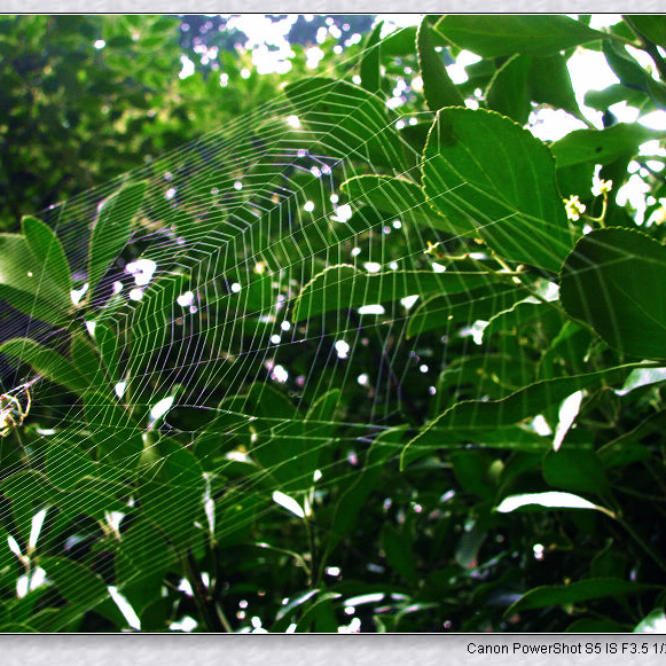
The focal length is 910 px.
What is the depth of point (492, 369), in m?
0.62
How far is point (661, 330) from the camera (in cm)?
40.5
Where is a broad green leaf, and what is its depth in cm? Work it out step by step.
Location: (504, 412)
Edges: (401, 453), (633, 366)
Size in the image = √((633 − 401)² + (453 − 366)²) = 248 px
Real size ≈ 12.0 cm
Depth = focal length × real size / size in the image = 910 × 12.0 / 248 = 44.0 cm
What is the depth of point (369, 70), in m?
0.53
